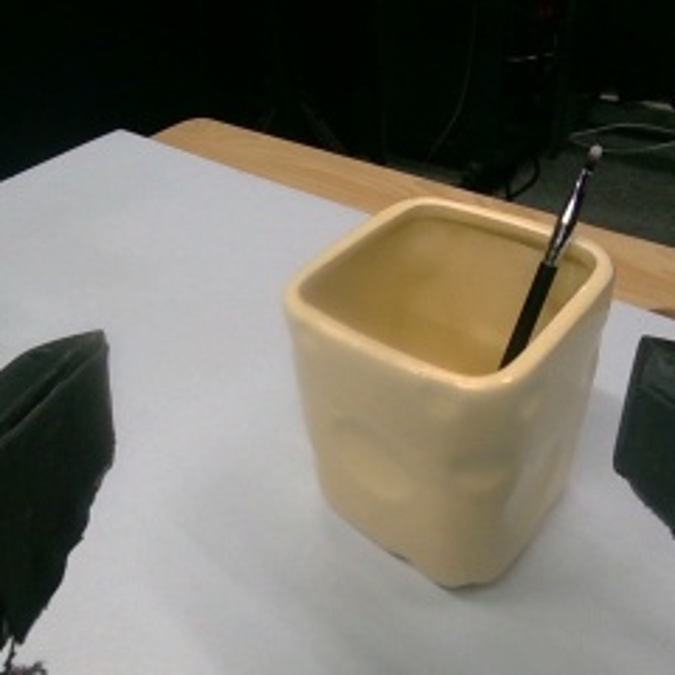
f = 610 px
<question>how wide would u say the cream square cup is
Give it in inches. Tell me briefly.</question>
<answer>Somewhere near 4.0 inches.</answer>
